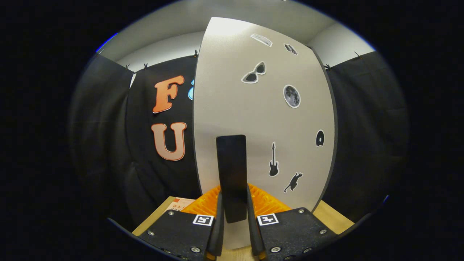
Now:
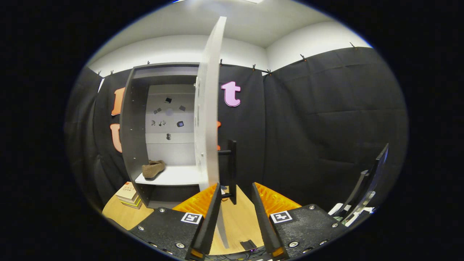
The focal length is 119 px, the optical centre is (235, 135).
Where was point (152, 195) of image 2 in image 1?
hidden
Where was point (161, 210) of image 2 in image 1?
on the gripper
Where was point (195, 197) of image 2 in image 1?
on the gripper
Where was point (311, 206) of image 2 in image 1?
on the gripper
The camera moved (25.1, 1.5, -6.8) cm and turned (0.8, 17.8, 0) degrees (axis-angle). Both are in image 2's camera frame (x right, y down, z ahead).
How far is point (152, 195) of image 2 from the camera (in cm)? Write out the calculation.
In image 1: hidden, so can't triangulate
Estimated depth ≈ 46.6 cm
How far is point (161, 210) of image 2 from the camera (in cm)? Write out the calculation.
In image 1: it moves with the camera, so can't triangulate
Estimated depth ≈ 6.0 cm
